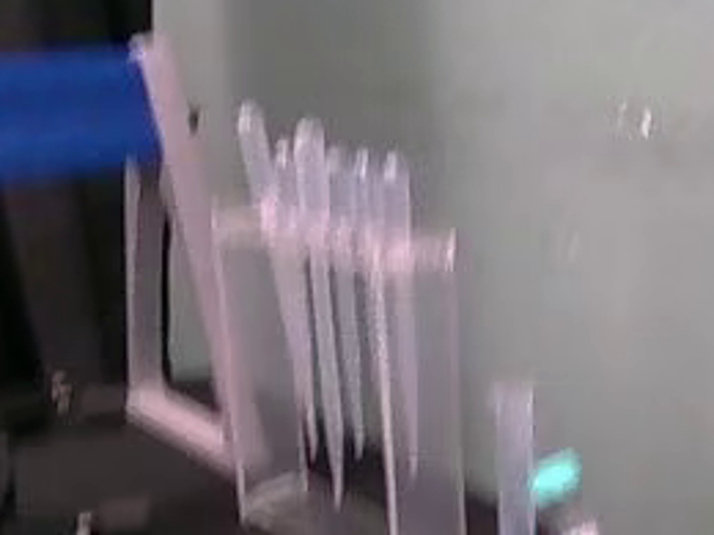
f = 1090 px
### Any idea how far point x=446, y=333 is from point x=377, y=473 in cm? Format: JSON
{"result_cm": 18.1}

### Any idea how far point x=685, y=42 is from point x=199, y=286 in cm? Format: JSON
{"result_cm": 40.7}

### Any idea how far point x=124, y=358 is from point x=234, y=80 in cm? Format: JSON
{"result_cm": 50.7}

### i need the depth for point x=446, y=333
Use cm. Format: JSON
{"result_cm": 54.1}

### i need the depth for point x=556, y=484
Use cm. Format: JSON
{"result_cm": 43.4}

